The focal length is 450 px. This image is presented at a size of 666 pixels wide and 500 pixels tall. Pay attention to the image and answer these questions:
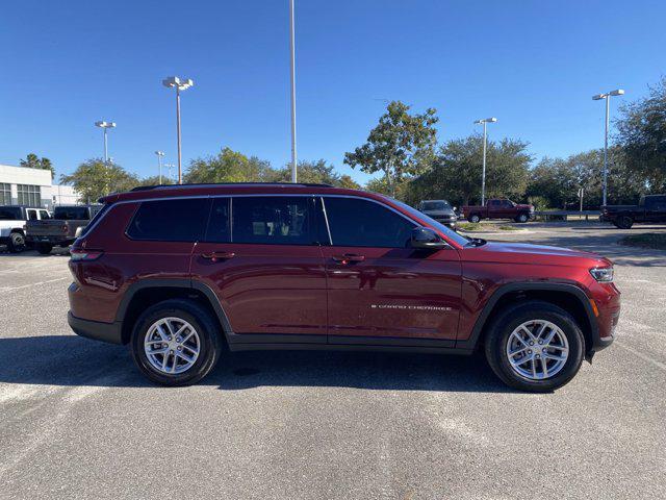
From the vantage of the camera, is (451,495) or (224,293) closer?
(451,495)

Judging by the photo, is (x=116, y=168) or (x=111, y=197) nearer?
(x=111, y=197)

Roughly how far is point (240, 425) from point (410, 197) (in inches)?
2038

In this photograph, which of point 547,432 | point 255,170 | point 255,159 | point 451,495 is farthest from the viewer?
point 255,159

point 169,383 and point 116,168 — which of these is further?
point 116,168

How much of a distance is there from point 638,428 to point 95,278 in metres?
4.77

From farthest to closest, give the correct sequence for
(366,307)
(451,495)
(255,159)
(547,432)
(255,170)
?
(255,159) → (255,170) → (366,307) → (547,432) → (451,495)

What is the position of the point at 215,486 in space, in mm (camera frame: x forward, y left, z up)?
(2729, 710, -1436)

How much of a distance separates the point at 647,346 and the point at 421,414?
3421 mm

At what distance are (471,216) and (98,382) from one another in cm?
3307

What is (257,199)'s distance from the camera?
430 centimetres

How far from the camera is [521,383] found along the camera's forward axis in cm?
400

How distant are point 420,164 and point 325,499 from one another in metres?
28.1

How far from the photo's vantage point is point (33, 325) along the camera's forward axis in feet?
21.1

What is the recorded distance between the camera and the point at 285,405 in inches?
150

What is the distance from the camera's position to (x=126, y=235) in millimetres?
4316

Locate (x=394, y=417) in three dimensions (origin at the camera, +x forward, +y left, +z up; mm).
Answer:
(3592, -494, -1333)

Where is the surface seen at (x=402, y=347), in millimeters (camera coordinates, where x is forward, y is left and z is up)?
(4047, -623, -875)

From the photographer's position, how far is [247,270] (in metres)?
4.07

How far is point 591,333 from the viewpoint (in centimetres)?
402

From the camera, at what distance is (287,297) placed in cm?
406

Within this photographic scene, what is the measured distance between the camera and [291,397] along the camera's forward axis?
3967 millimetres

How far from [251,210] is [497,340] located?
2534 mm
